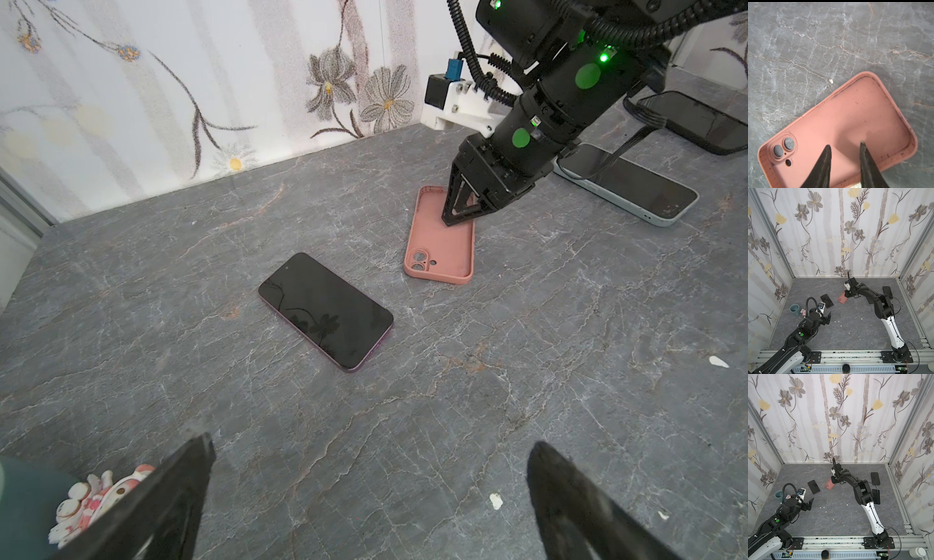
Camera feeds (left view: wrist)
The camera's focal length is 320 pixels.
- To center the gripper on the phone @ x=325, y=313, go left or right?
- Left, that's it.
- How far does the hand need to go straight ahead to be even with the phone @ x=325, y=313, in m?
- 0.213 m forward.
